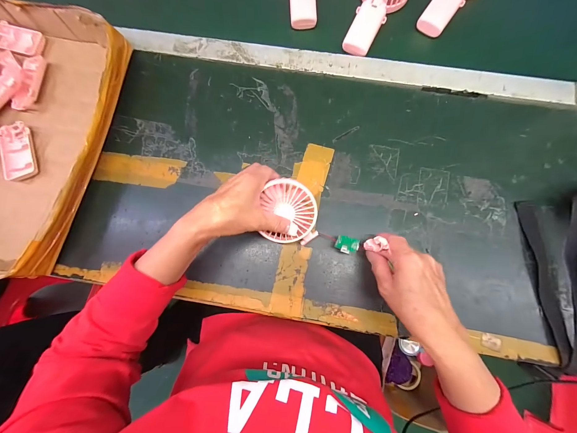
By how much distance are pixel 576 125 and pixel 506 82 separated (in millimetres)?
129

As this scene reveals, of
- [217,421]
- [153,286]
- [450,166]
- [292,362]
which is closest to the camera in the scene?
[217,421]

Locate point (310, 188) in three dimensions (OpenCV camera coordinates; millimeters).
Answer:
(35, -45, 387)

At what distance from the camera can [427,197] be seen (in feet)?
1.25

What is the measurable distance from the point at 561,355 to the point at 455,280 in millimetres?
160

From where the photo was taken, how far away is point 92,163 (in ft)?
1.23

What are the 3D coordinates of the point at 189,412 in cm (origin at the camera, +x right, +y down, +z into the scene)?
(-8.1, 16.1, 20.2)

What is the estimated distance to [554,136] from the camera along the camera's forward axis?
1.271ft

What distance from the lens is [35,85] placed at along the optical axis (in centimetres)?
39.9

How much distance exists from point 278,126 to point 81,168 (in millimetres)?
295

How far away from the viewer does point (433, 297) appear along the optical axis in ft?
0.84

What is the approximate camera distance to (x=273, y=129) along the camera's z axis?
406 mm

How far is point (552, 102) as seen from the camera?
0.39m

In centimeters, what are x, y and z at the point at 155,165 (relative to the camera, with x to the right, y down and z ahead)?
(-21.3, -8.2, 39.4)

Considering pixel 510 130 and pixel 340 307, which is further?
pixel 510 130

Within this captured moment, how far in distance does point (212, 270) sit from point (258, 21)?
56.2cm

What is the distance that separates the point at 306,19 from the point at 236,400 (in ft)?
1.79

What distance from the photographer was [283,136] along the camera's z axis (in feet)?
1.32

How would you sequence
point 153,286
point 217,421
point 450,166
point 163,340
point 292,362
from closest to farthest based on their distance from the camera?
point 217,421
point 153,286
point 292,362
point 450,166
point 163,340

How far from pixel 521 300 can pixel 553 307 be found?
0.136ft

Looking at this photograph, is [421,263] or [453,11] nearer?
[421,263]

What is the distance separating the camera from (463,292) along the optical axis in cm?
35.5
